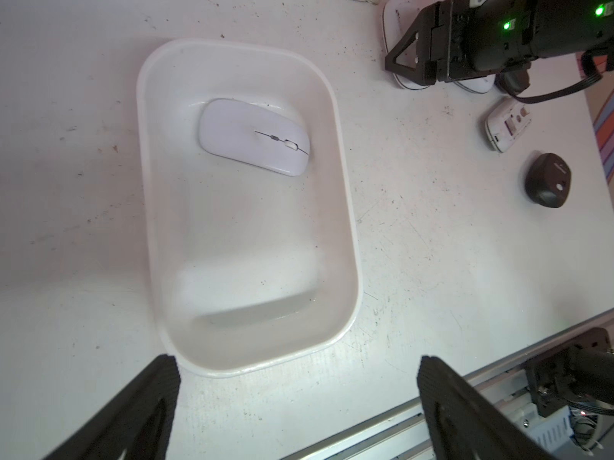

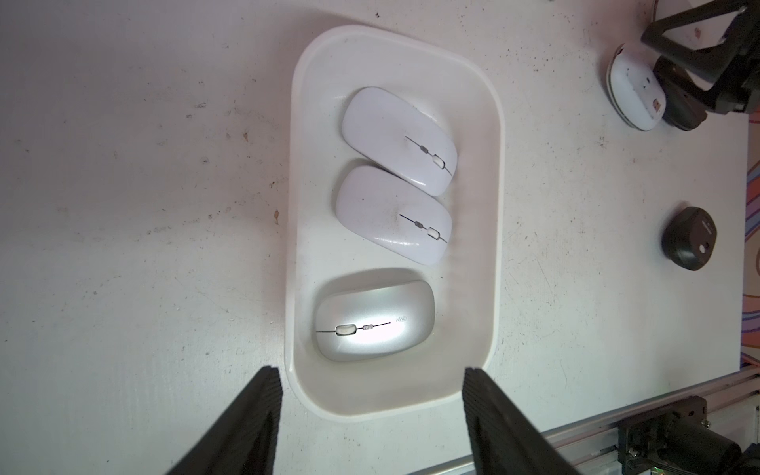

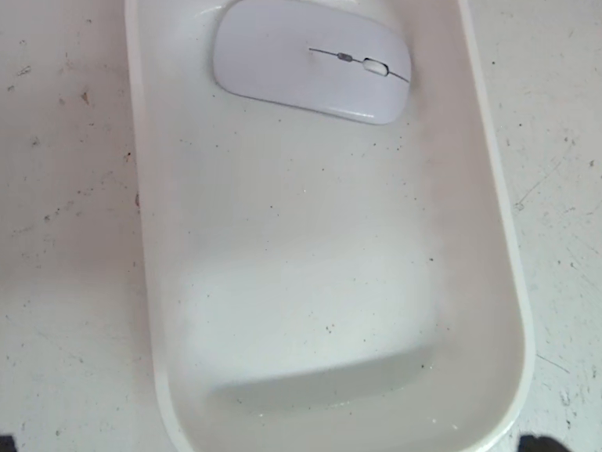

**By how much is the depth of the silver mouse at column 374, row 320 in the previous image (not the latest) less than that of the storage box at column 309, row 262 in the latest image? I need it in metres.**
0.063 m

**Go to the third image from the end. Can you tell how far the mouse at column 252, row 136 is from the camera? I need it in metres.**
about 0.248 m

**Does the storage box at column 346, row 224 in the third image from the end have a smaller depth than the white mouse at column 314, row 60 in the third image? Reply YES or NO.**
YES

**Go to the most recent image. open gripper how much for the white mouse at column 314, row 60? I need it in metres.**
about 0.056 m

